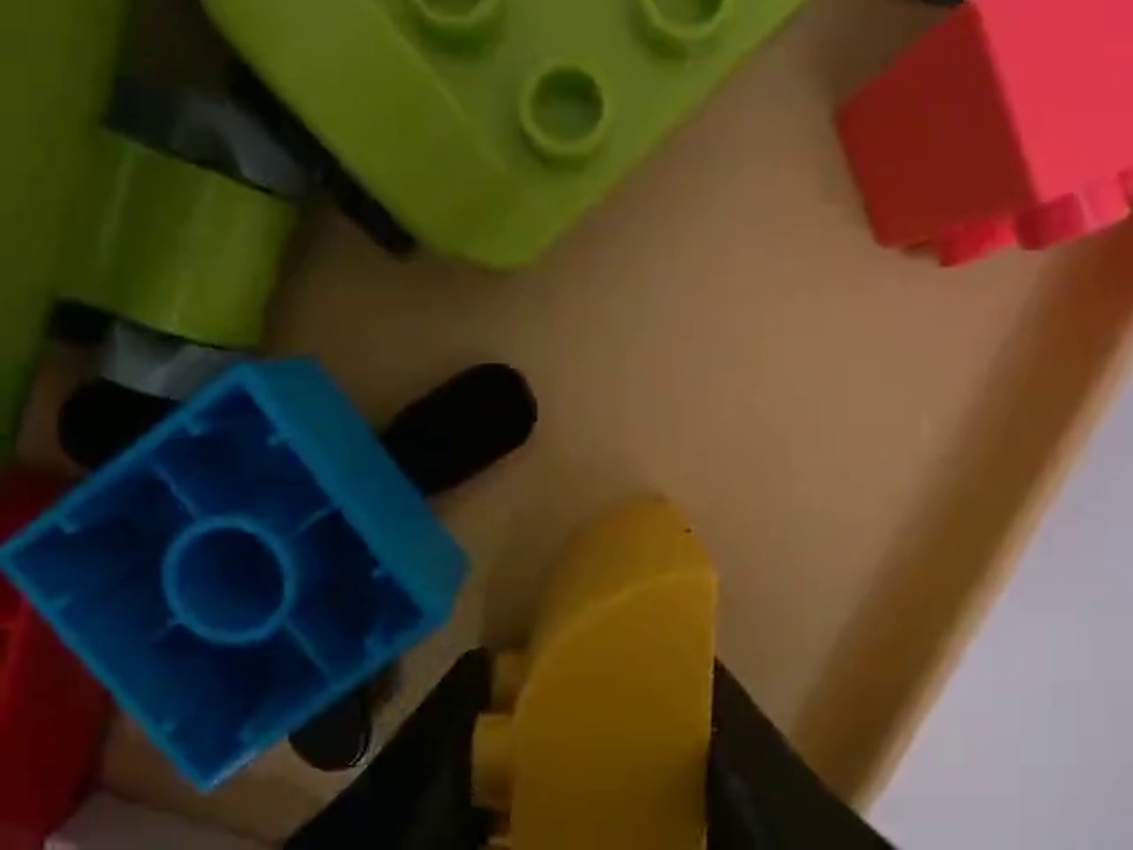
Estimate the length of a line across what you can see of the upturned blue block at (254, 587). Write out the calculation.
Physical size: about 3.2 cm
Endpoints: (140, 438), (339, 699)
Size in the image = sqrt((339 - 140)^2 + (699 - 438)^2) = 328 px
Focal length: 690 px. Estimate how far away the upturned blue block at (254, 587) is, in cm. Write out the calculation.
Depth = focal length * physical size / size in the image = 690 * 3.2 / 328 = 6.7 cm
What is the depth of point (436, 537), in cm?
8.2
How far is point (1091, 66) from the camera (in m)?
0.06
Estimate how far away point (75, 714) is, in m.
0.09
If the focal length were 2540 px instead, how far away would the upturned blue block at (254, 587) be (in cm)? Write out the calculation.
Depth = focal length * physical size / size in the image = 2540 * 3.2 / 328 = 24.8 cm
